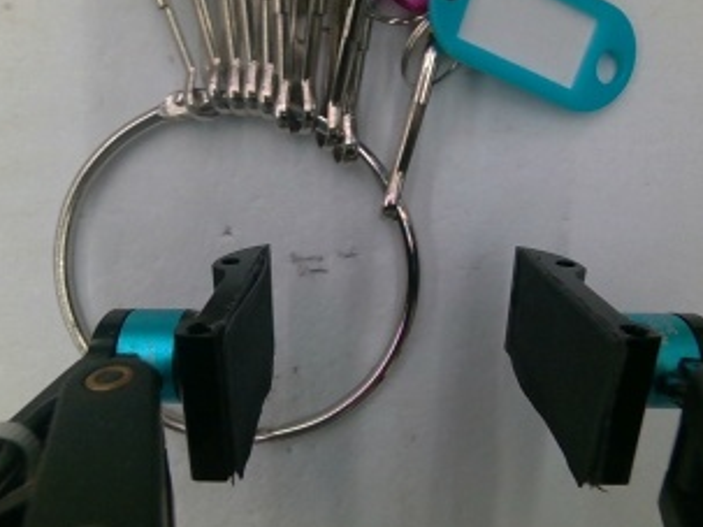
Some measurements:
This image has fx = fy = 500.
Question: Check: the spot at 564,40 nearer than 5 in to camera?
Answer: yes

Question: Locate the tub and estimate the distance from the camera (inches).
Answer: not in view

Question: Locate the teal tag and estimate the distance from the camera (inches).
Answer: 530,35, 3.9 in

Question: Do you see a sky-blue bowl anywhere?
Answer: no

